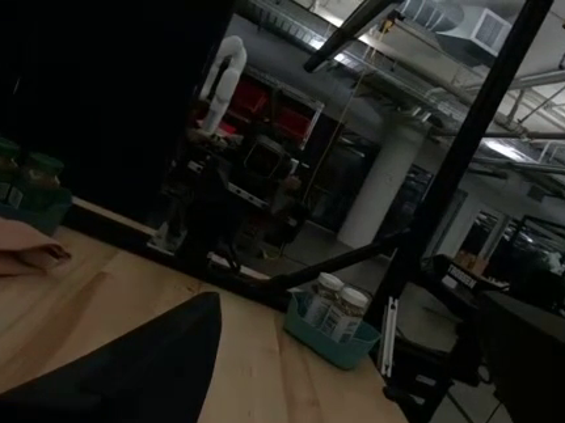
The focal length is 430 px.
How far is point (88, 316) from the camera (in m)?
0.486
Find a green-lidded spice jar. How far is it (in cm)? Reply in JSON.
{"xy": [36, 185], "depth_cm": 60.2}
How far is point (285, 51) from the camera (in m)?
4.715
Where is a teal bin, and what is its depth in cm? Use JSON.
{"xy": [344, 354], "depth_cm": 66.8}
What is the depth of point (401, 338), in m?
0.909
